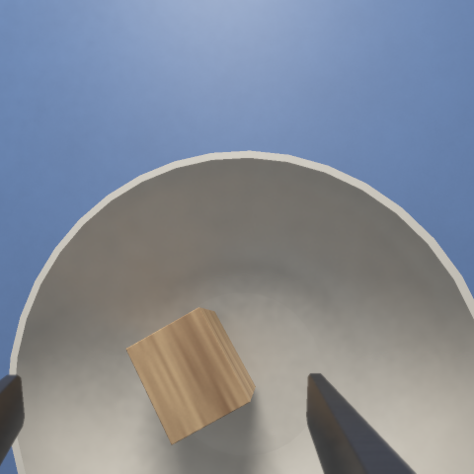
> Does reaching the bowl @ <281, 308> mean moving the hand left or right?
Right
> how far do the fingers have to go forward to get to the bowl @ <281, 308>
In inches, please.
4 in
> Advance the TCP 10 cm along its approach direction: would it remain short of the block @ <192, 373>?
No
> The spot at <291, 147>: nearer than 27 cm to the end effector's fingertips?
Yes
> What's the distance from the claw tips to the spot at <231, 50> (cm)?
20 cm
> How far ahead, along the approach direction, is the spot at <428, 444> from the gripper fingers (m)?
0.05 m
